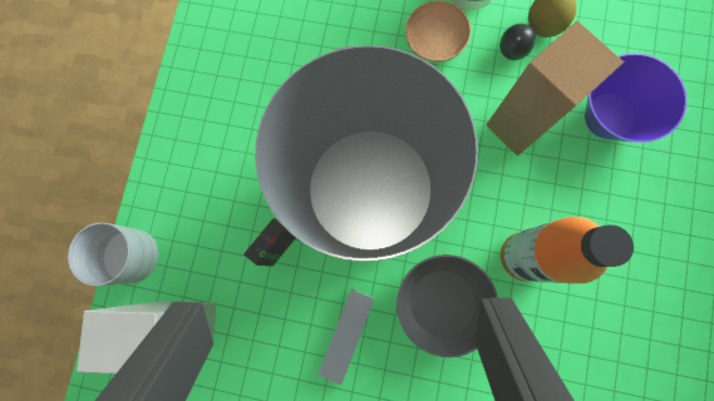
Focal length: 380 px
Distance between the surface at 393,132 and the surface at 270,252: 0.198m
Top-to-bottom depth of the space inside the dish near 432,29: 0.013m
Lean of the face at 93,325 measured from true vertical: 90°
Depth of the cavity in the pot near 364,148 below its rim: 0.144m
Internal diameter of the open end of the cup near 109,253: 0.064m
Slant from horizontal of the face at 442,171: 79°
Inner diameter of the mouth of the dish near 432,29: 0.074m
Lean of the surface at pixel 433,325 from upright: 89°
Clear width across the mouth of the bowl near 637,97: 0.094m
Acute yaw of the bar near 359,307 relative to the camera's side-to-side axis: 69°
